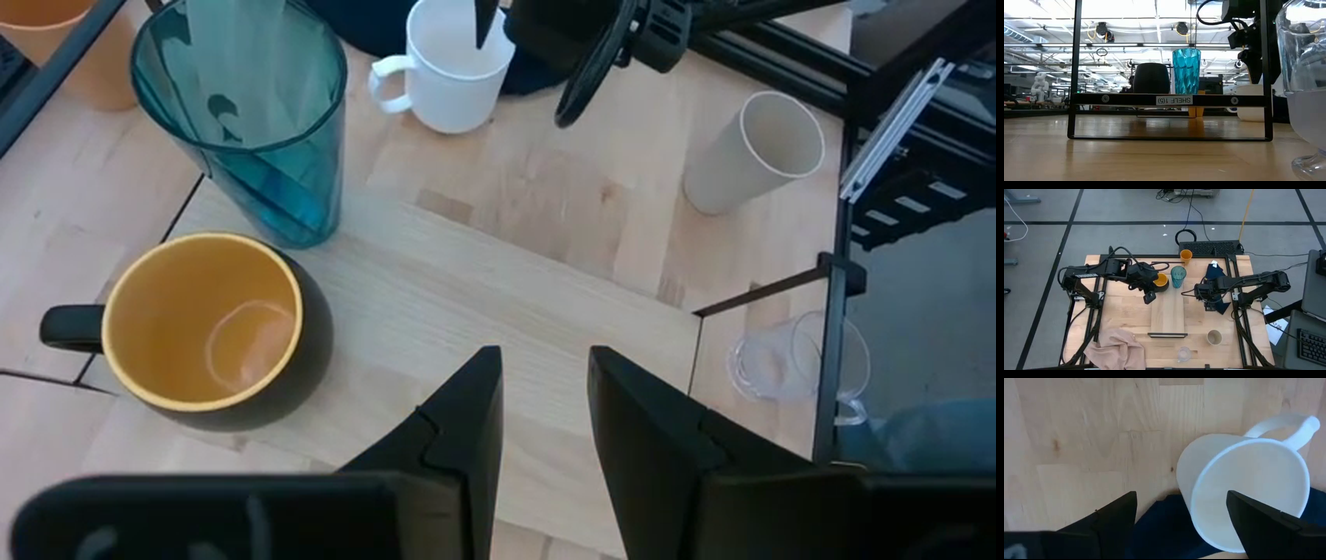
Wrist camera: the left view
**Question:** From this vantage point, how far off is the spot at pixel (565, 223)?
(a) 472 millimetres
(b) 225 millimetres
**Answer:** (a)

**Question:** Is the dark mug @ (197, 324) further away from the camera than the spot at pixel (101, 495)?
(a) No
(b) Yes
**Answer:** (b)

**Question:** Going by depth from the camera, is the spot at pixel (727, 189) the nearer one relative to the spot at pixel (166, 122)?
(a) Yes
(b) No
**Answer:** (b)

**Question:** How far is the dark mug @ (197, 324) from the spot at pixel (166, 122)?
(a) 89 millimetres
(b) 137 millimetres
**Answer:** (b)

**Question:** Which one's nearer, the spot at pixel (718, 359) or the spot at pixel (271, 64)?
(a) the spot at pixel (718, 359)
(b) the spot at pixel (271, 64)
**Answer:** (b)

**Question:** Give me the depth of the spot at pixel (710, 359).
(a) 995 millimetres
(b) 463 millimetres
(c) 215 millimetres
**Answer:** (b)

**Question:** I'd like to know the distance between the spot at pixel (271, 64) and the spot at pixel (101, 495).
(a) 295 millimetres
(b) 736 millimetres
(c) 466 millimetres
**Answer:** (a)

